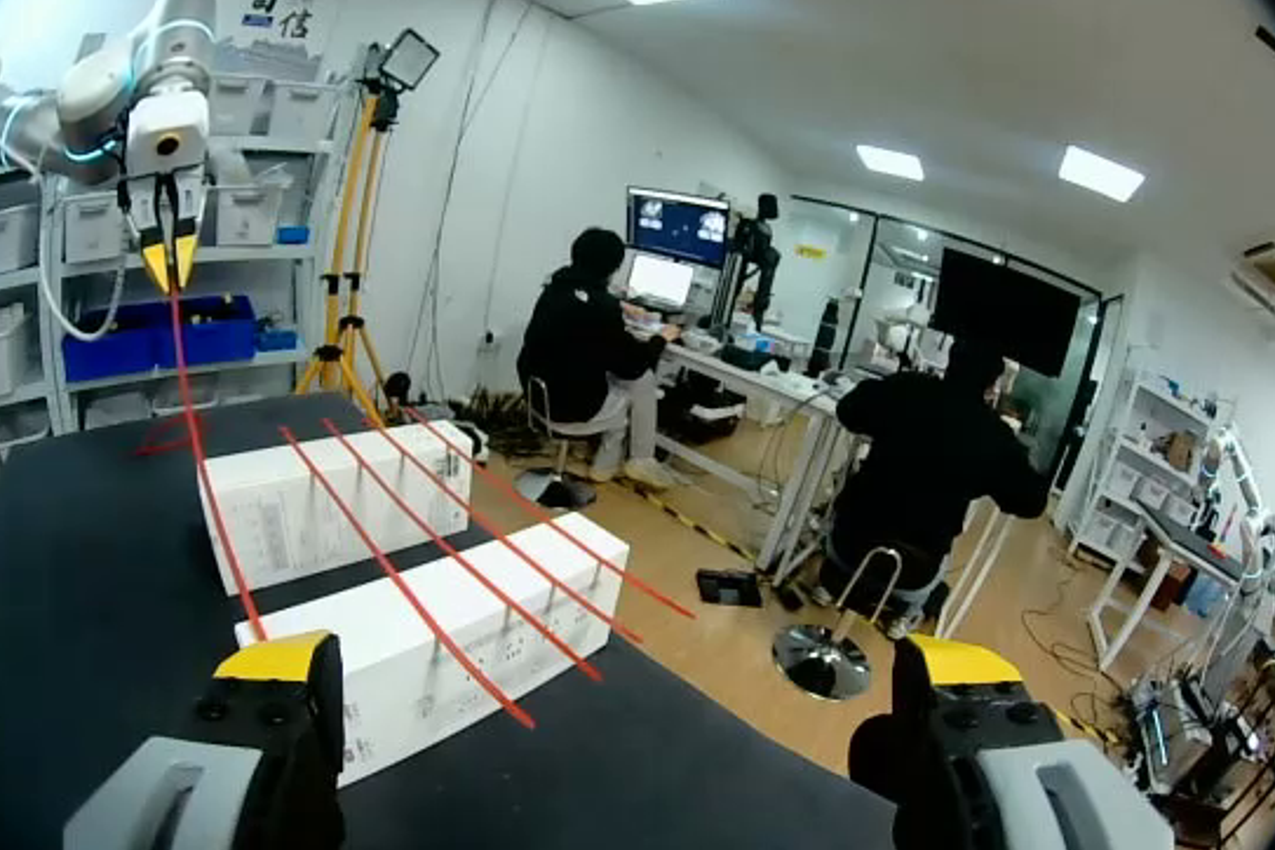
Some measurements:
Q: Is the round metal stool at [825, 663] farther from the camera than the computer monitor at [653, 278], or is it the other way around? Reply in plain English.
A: Probably the computer monitor.
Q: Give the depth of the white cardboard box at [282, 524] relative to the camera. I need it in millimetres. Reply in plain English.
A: That's 355 mm.
